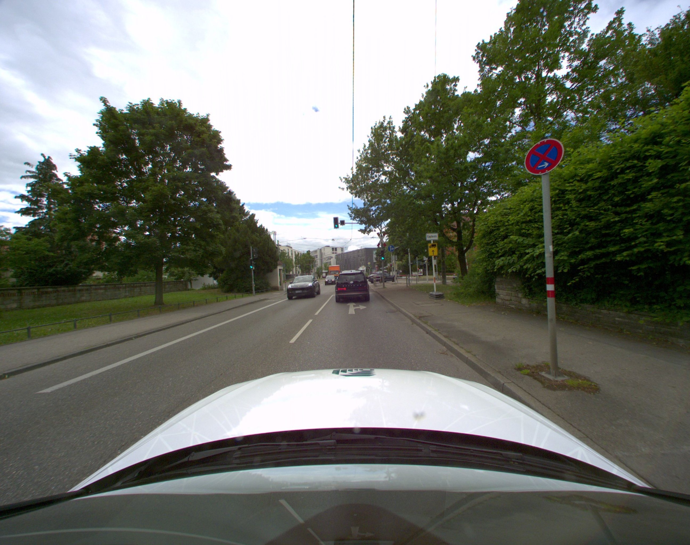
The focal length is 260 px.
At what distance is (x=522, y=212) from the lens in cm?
610

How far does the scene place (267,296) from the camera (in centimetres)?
2210

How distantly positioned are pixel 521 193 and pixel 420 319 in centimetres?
411

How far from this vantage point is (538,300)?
22.7 ft

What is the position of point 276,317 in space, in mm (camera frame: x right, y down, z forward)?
(-2699, 1716, 9565)

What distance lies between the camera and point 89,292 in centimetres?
1864

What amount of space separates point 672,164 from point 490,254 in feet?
15.5

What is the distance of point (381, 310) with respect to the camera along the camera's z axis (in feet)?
35.0

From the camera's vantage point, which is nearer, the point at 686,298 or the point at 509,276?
the point at 686,298

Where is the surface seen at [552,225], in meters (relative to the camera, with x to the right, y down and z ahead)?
(4.30, -0.94, 5.46)

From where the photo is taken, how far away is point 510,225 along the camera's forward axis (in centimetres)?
683

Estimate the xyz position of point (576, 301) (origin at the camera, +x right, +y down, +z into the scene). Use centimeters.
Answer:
(527, 71, 601)

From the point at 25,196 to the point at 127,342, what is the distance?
60.9ft

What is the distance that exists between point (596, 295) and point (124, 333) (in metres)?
13.0

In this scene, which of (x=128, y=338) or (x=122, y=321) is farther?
(x=122, y=321)

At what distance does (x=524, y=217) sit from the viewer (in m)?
6.20

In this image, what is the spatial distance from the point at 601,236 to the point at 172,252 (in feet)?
53.3

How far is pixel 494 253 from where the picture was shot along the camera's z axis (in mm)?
8023

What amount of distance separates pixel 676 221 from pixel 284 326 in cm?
821

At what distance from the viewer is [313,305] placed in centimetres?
1289

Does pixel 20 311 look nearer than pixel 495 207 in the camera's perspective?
No

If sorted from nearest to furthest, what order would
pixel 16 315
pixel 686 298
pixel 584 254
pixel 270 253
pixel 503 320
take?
pixel 686 298, pixel 584 254, pixel 503 320, pixel 16 315, pixel 270 253

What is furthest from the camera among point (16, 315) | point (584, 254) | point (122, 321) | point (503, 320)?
point (16, 315)
